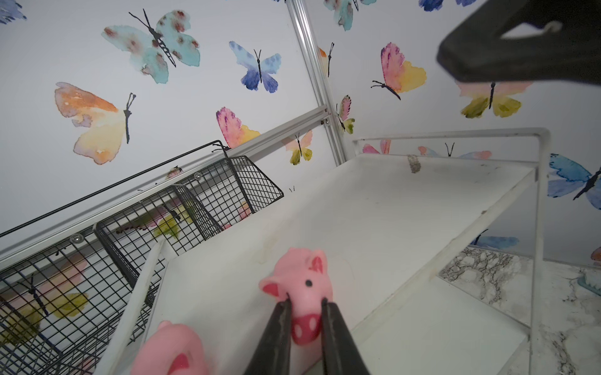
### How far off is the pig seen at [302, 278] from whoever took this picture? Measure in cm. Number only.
9.6

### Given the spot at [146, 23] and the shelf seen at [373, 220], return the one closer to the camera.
shelf seen at [373, 220]

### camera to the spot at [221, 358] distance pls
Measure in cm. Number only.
10.9

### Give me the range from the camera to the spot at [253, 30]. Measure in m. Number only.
0.484

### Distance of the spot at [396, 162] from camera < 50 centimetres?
yes

